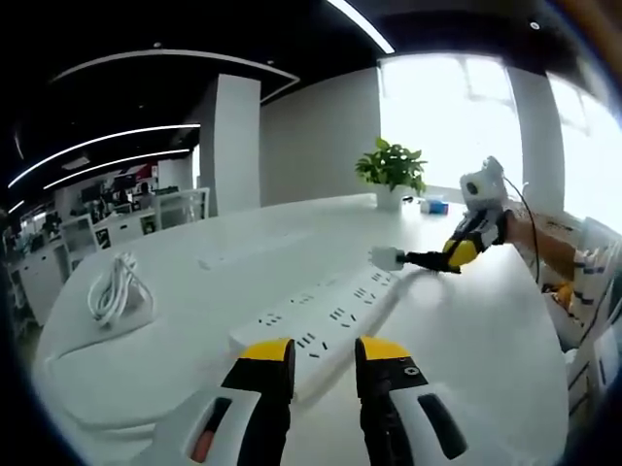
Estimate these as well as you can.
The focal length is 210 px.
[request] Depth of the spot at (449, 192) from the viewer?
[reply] That's 72.4 inches.
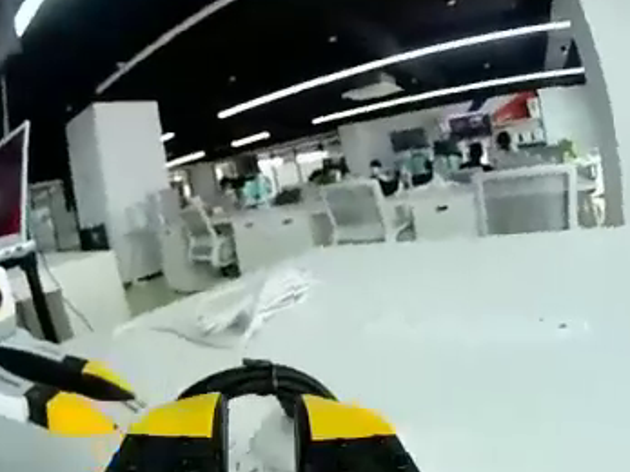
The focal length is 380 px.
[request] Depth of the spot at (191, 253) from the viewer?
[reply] That's 138.6 inches.
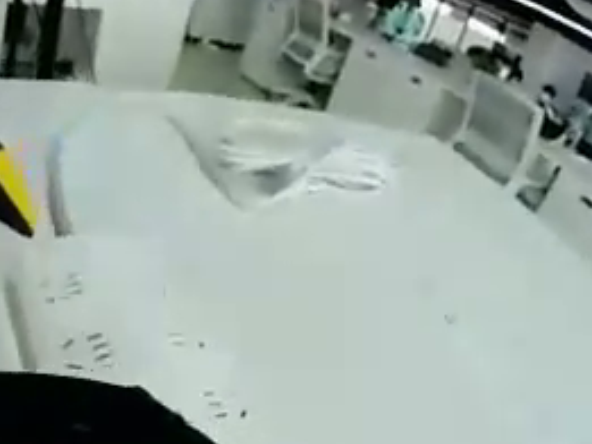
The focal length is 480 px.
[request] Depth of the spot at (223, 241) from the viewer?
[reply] That's 14.9 inches.
